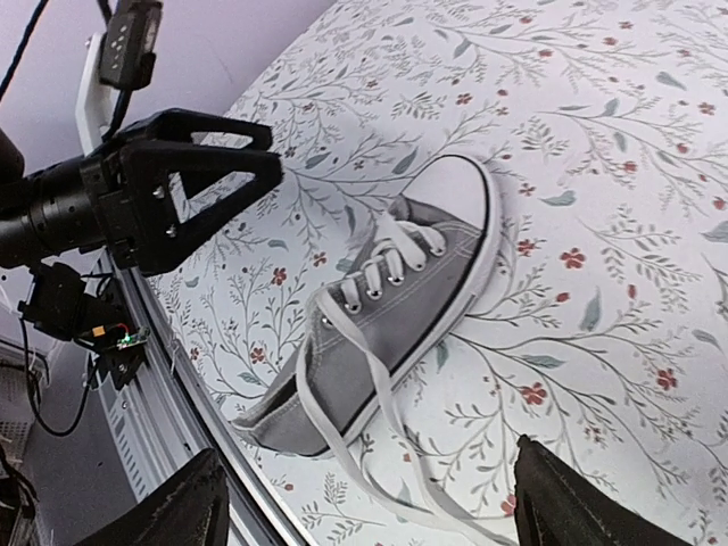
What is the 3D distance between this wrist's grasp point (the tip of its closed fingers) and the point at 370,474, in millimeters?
176

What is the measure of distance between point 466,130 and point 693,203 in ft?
0.673

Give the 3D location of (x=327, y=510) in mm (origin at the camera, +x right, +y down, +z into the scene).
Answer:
(-28, 175, 247)

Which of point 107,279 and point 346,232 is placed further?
point 107,279

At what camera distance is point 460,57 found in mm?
376

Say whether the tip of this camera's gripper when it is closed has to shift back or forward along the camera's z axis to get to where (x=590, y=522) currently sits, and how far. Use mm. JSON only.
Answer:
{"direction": "back", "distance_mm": 38}

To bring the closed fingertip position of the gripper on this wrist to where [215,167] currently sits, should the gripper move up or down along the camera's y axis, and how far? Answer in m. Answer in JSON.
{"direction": "up", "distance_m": 0.101}

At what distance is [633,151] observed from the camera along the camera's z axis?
0.806ft

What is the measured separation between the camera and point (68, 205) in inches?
6.88

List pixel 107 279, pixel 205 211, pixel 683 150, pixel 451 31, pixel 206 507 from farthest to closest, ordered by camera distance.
pixel 107 279
pixel 451 31
pixel 683 150
pixel 205 211
pixel 206 507

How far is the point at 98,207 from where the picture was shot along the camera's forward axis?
16.1 cm

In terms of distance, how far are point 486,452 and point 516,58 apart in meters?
0.362

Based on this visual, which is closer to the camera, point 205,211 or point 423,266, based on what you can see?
point 205,211

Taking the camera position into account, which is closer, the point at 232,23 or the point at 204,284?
the point at 204,284

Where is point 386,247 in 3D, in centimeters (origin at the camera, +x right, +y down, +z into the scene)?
(1.3, -1.5, 24.5)

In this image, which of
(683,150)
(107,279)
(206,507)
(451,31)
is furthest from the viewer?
(107,279)

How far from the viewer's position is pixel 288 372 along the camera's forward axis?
0.806 feet

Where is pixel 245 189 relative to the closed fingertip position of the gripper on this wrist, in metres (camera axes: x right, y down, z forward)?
(-0.062, -0.093, 0.093)

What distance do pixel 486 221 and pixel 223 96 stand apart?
581 millimetres

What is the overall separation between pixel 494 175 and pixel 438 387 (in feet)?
0.563

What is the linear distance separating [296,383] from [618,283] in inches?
8.65

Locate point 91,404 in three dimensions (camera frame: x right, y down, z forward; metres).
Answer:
(-0.392, 0.191, 0.436)

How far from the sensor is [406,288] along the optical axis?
0.792ft

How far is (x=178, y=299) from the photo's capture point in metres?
0.425

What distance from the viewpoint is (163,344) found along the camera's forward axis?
0.407m

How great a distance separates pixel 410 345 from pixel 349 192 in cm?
17.5

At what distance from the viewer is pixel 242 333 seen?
0.353m
